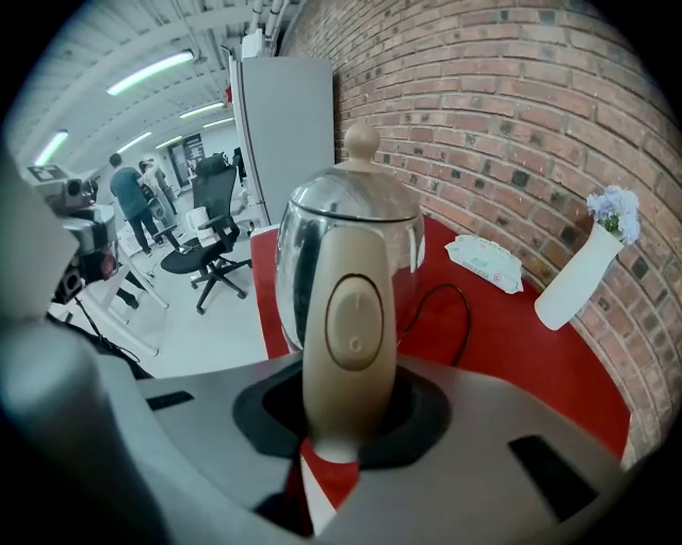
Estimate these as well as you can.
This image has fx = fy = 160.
Weighing point (x=264, y=185) against point (x=465, y=202) for camera distance, the nearer is point (x=465, y=202).
Seen from the camera, point (x=427, y=296) lies at a depth of 0.288 metres.
Checking point (x=453, y=235) against point (x=199, y=216), the farther from the camera turns out to be point (x=199, y=216).
From the viewpoint of this photo, point (x=475, y=237) is 0.357 metres away.
The depth of point (x=206, y=235) is 1.043 metres.
Point (x=427, y=296) lies at a distance from point (x=453, y=235) of about 0.312 metres.
A straight line from point (x=264, y=185) to point (x=475, y=237) would be 1.071 metres long.
